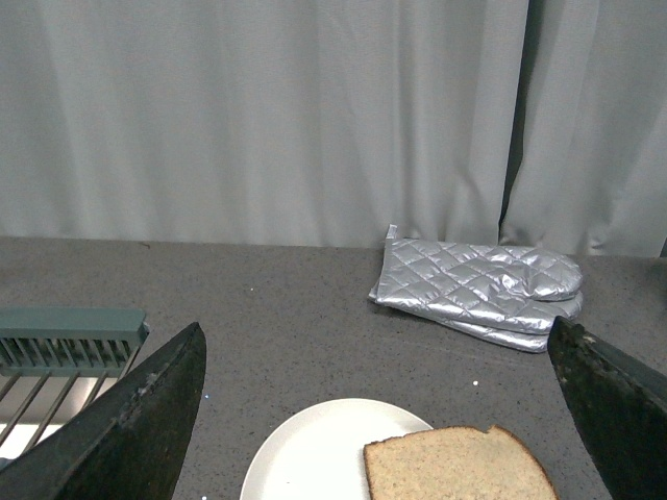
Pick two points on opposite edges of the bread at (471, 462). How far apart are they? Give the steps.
Actual size ≈ 13.5 cm
Edges: (365, 462), (538, 462)
Apparent size = 538 - 365 = 173 px
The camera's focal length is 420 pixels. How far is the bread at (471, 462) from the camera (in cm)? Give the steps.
Distance = focal length · actual size / apparent size = 420 · 13.5 / 173 = 32.8 cm
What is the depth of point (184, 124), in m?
0.551
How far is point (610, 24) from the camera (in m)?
0.495
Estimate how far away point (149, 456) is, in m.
0.074
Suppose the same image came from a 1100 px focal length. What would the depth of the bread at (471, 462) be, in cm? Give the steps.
Distance = focal length · actual size / apparent size = 1100 · 13.5 / 173 = 85.8 cm
